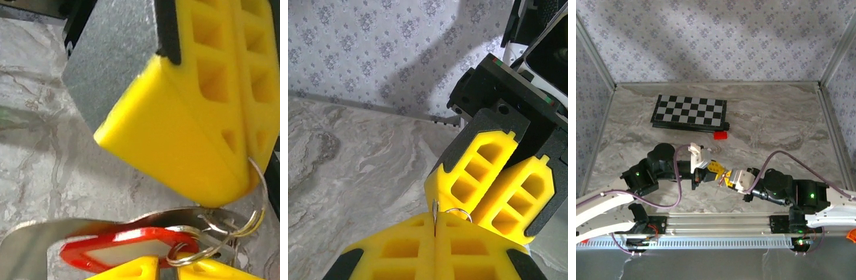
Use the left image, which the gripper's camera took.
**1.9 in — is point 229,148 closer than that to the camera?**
no

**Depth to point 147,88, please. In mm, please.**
From the viewpoint of this photo, point 147,88 is 67 mm away.

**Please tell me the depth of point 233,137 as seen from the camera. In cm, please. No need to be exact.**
The range from the camera to point 233,137 is 7 cm.

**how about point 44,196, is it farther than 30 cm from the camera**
yes

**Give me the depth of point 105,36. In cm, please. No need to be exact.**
Along the camera's viewing axis, point 105,36 is 8 cm out.

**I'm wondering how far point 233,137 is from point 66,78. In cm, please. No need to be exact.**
The distance separating point 66,78 and point 233,137 is roughly 6 cm.

